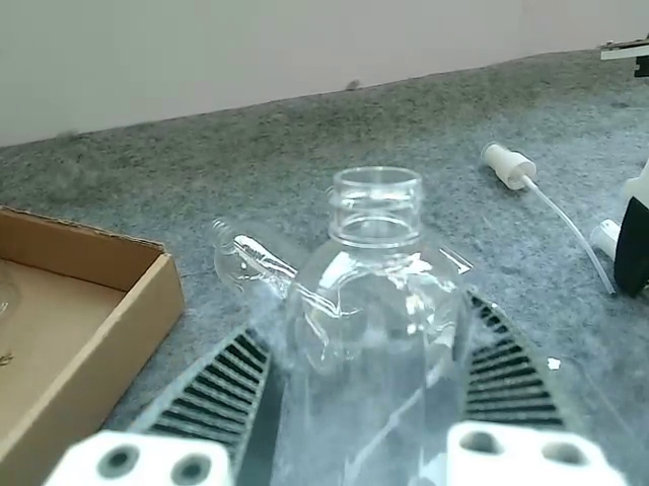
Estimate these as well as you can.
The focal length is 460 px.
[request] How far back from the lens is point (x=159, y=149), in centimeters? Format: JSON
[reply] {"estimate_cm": 41.7}
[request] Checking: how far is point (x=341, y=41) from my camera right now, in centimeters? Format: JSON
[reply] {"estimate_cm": 45.6}
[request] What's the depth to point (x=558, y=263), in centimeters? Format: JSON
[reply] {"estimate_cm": 30.4}
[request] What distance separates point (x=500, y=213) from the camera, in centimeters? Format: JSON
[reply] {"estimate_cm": 35.0}
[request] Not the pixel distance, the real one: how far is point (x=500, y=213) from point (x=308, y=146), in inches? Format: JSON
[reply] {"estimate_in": 7.1}
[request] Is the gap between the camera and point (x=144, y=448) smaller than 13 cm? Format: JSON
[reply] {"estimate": true}
